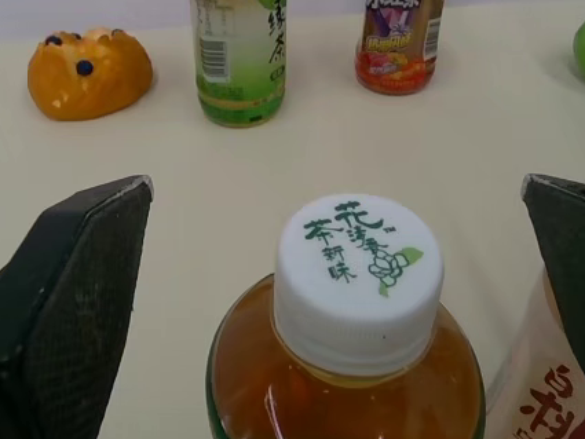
Input: I'm wondering whether the white cap is less wide than 6 cm. (Y/N)
Output: Y
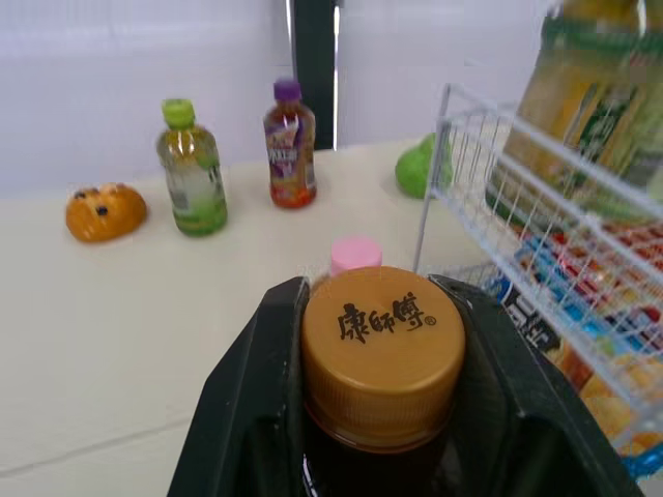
Input: I'm wondering whether the gold-brown cap is less wide than 1 cm. (Y/N)
Output: N
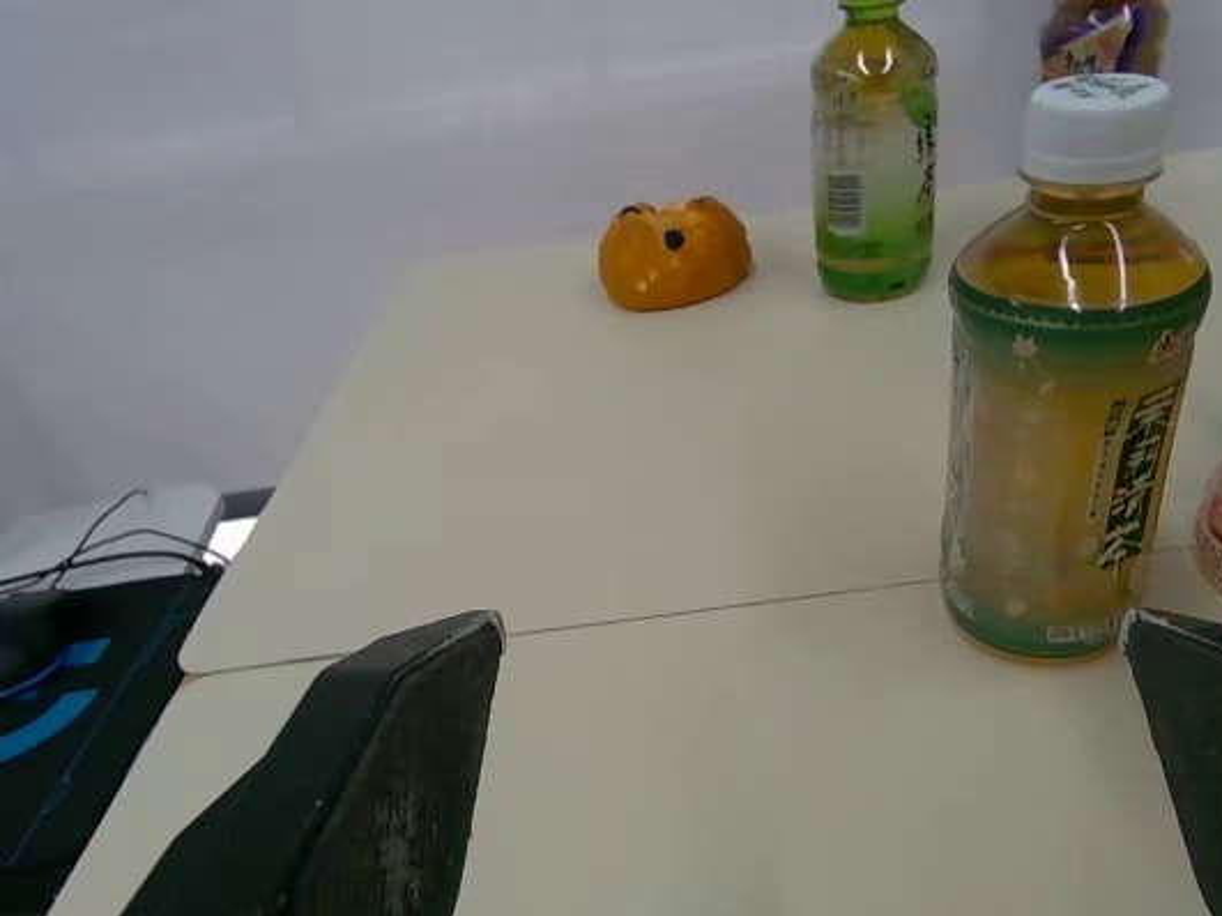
Input: I'm wondering whether the small green tea bottle is less wide than 9 cm. (Y/N)
Output: Y
